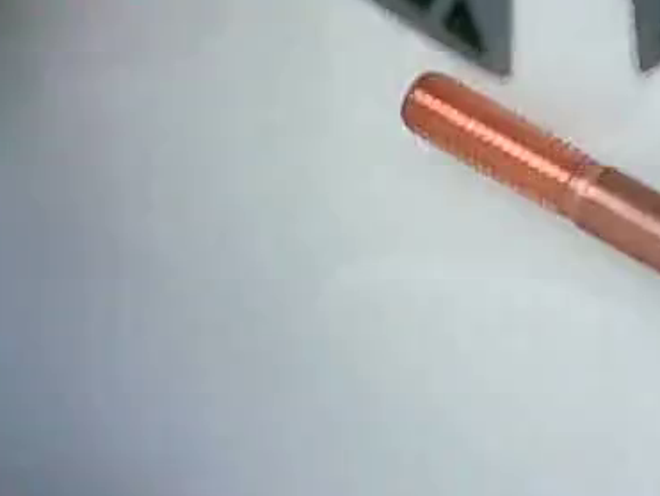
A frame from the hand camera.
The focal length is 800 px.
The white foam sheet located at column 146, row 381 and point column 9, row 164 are 6.9 cm apart.
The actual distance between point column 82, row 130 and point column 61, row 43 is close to 2.5 cm.
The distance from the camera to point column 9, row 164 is 21.9 cm.
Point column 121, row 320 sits 22.0 cm from the camera.
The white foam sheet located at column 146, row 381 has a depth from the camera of 22.0 cm.
